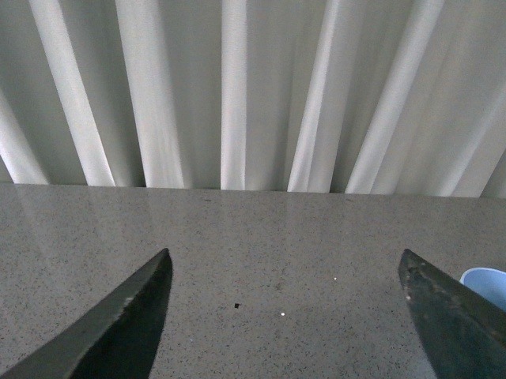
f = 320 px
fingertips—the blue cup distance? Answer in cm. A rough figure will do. roughly 34cm
